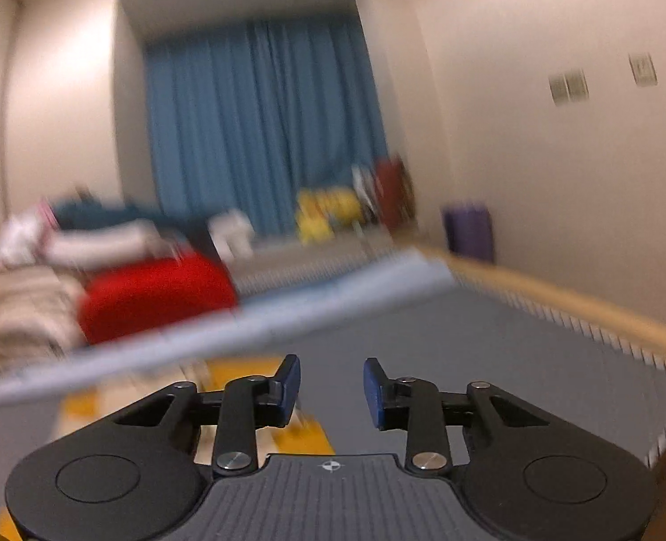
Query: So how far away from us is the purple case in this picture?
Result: 1.43 metres
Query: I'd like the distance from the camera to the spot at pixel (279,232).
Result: 2.23 metres
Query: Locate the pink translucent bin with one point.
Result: This photo doesn't show any pink translucent bin.
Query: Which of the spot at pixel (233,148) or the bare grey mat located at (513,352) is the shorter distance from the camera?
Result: The bare grey mat located at (513,352)
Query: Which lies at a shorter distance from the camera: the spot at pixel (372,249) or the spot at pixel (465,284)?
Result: The spot at pixel (465,284)
